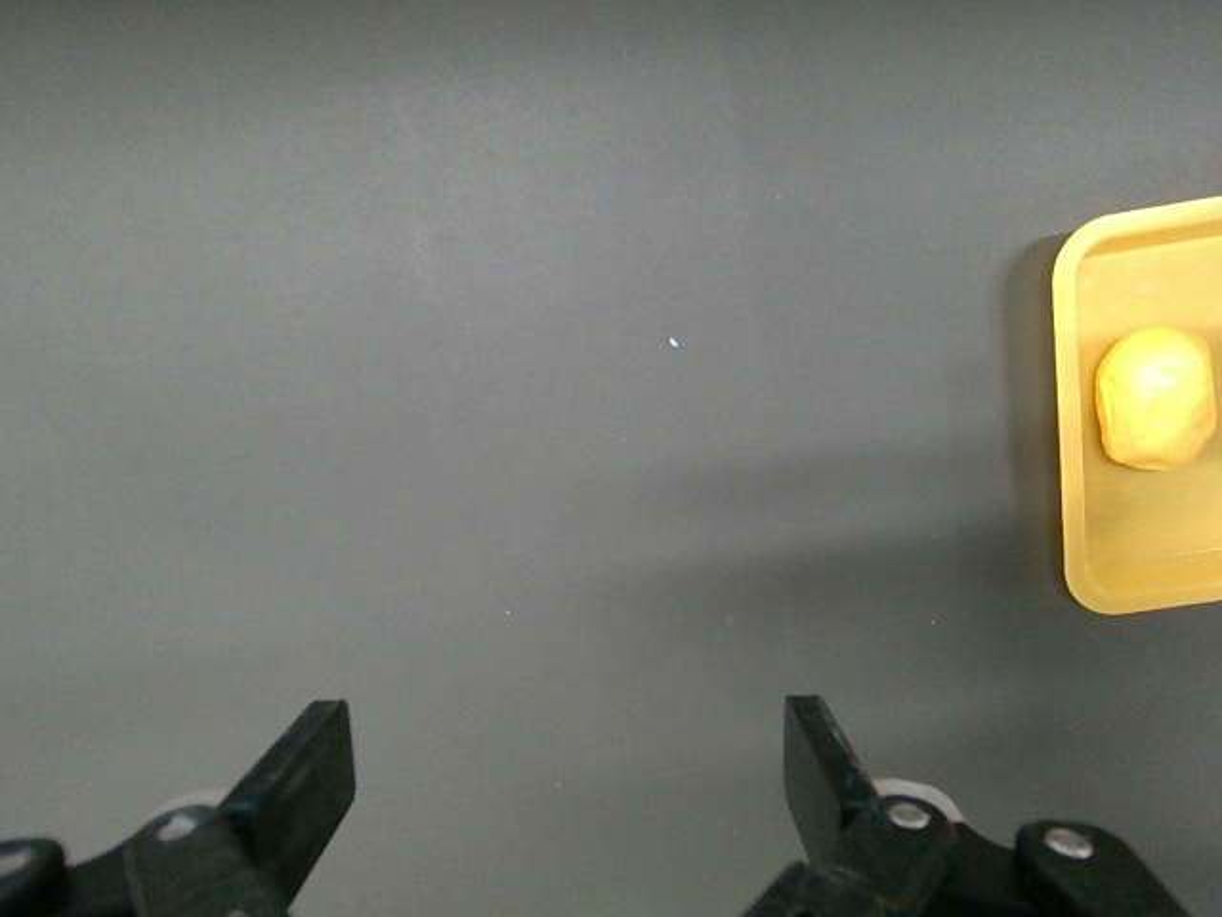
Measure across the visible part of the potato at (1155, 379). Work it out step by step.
Actual size ≈ 8.9 cm
Endpoints: (1155, 327), (1155, 469)
Size in pixels = 469 − 327 = 142 px
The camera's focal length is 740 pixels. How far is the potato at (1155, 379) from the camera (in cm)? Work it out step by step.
Distance = focal length × actual size ÷ size in pixels = 740 × 8.9 ÷ 142 = 46.4 cm
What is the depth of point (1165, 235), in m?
0.460
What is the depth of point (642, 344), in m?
0.496
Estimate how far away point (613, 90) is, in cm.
46.6
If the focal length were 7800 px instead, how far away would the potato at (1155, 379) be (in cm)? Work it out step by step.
Distance = focal length × actual size ÷ size in pixels = 7800 × 8.9 ÷ 142 = 488.9 cm
